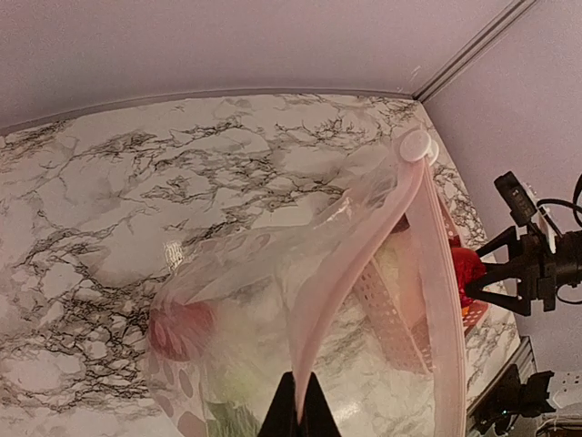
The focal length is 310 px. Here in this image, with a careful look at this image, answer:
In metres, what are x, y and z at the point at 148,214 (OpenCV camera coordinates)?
(-0.196, -0.013, 0.375)

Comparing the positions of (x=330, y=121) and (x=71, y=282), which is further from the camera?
(x=330, y=121)

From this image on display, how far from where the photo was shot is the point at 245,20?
1.245 feet

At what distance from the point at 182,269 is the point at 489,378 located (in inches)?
25.51

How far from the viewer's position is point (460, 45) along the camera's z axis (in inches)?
23.08

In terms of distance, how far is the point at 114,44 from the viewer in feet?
1.047

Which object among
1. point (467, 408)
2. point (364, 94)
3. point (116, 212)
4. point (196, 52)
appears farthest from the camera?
point (364, 94)

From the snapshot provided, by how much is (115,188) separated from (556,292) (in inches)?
21.47

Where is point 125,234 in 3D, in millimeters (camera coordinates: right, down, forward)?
(-219, 13, 354)

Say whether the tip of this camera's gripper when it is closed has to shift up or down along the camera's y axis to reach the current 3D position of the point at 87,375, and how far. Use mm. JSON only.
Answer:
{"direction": "down", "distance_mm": 125}

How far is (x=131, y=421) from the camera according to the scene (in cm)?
27.7

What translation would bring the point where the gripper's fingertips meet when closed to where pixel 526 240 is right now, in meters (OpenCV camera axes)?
(0.247, -0.035, 0.174)

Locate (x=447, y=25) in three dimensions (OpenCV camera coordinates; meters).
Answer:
(0.321, -0.422, 0.503)

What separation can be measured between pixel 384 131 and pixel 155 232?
50.1 cm

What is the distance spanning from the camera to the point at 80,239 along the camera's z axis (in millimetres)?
325

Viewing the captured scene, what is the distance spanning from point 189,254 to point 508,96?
74.6 centimetres

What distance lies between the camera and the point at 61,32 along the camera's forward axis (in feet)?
0.840

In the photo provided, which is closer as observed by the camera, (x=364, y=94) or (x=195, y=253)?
(x=195, y=253)

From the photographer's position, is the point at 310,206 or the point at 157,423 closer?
the point at 157,423

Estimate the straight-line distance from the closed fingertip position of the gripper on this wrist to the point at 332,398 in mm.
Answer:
352

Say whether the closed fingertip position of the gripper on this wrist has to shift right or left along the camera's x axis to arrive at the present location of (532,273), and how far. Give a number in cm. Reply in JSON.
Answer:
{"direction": "right", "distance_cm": 23.5}

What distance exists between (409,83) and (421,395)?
0.708 metres

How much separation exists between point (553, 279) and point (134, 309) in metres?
0.466

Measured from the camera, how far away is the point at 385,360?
0.437m

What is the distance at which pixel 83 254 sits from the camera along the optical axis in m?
0.321

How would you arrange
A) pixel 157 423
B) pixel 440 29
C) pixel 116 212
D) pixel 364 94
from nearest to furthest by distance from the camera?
pixel 157 423, pixel 116 212, pixel 440 29, pixel 364 94

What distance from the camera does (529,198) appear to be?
246 millimetres
